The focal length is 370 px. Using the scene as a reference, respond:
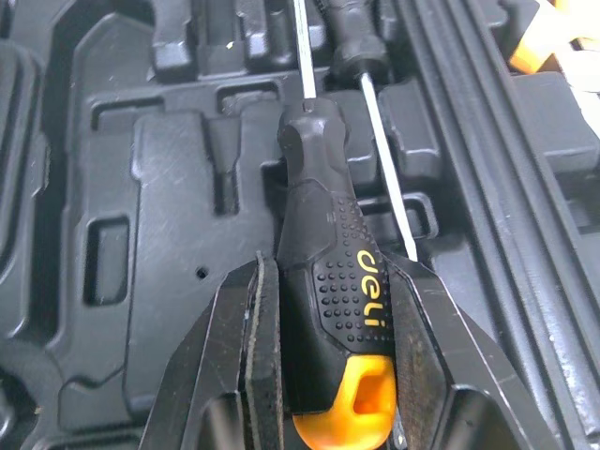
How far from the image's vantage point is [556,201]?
100 millimetres

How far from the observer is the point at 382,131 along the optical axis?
0.120 meters

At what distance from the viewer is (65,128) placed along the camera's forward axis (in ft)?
0.435

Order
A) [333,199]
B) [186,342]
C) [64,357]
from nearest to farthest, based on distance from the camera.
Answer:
[186,342] < [333,199] < [64,357]

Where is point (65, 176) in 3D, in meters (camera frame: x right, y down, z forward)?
(-0.081, -0.017, 0.125)

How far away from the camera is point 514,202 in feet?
0.337

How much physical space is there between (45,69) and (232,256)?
10.4 centimetres

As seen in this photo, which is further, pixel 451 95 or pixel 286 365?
pixel 451 95

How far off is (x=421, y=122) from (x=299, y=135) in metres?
0.049

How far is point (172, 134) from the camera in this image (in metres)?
0.121

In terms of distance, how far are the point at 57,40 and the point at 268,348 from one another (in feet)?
0.501

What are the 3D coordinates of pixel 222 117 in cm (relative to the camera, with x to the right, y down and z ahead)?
(-2.7, -3.8, 12.8)

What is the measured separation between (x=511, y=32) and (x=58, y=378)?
183mm

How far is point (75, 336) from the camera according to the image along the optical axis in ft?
0.353

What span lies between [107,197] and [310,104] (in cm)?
7.8

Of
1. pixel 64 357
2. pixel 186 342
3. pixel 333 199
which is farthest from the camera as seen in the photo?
pixel 64 357

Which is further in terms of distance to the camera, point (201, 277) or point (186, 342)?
point (201, 277)

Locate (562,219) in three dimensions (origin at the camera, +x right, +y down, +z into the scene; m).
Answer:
(0.071, -0.002, 0.098)

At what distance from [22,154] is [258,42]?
0.090 m

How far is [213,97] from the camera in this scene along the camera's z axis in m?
0.140

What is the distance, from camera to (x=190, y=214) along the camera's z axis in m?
0.111

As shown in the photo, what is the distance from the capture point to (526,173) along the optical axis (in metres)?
0.105

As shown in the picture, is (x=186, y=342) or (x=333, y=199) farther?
(x=333, y=199)
